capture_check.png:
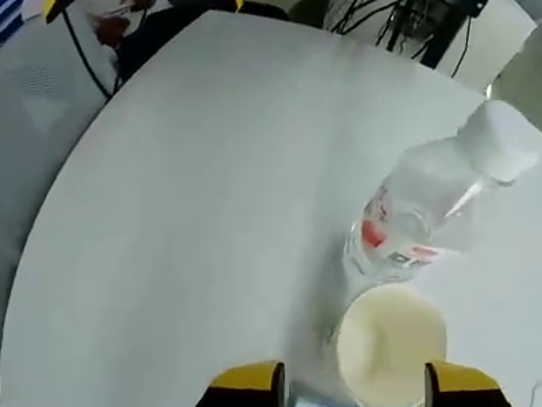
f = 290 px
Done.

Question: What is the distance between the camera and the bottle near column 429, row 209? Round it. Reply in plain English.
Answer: In camera coordinates, the bottle near column 429, row 209 has a depth of 11 cm.

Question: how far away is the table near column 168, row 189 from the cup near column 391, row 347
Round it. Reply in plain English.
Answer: The real-world distance between the cup near column 391, row 347 and the table near column 168, row 189 is approximately 22 cm.

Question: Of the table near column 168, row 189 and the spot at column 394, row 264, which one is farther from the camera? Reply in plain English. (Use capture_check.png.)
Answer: Of the spot at column 394, row 264 and the table near column 168, row 189, the one sitting further away is the table near column 168, row 189.

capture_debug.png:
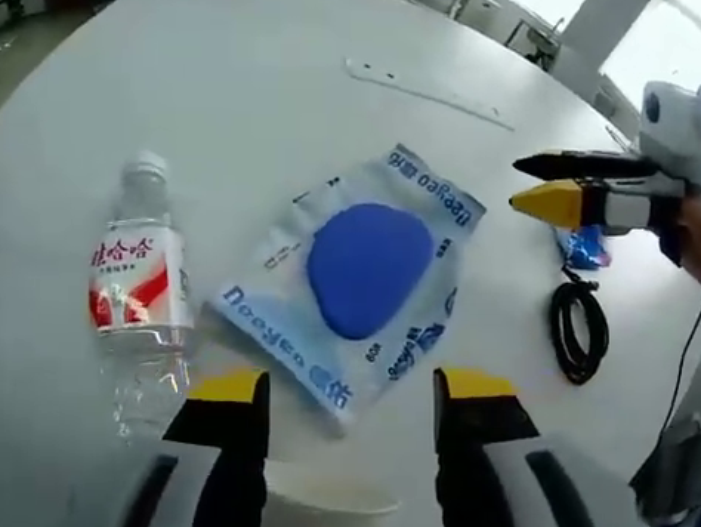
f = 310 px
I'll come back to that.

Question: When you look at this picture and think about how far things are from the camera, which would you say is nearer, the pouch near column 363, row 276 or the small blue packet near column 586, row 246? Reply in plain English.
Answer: Of the pouch near column 363, row 276 and the small blue packet near column 586, row 246, the camera is closer to the pouch.

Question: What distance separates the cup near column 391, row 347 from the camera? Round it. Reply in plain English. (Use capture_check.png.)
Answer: From the lens, the cup near column 391, row 347 is about 13 cm away.

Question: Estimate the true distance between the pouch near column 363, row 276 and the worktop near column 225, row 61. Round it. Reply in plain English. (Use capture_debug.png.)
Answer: The estimated distance from the worktop near column 225, row 61 to the pouch near column 363, row 276 is 29 cm.

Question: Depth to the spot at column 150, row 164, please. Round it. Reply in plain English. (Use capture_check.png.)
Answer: The image puts the spot at column 150, row 164 at a depth of 27 cm.

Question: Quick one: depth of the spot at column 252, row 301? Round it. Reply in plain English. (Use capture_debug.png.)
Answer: The estimated depth of the spot at column 252, row 301 from the camera is 17 cm.

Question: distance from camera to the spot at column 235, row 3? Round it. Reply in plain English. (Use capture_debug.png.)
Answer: The range from the camera to the spot at column 235, row 3 is 36 cm.

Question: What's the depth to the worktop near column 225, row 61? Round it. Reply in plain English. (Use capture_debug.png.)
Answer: Looking through the camera, the worktop near column 225, row 61 is about 28 cm away.

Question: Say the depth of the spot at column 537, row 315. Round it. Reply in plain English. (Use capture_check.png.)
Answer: From the lens, the spot at column 537, row 315 is about 20 cm away.

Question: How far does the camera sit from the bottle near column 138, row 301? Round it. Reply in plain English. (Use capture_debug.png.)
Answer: From the lens, the bottle near column 138, row 301 is about 11 cm away.

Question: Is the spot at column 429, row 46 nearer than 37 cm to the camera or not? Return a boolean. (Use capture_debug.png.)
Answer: False

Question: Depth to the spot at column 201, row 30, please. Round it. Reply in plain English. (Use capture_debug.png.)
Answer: The spot at column 201, row 30 appears at a camera distance of 30 cm.

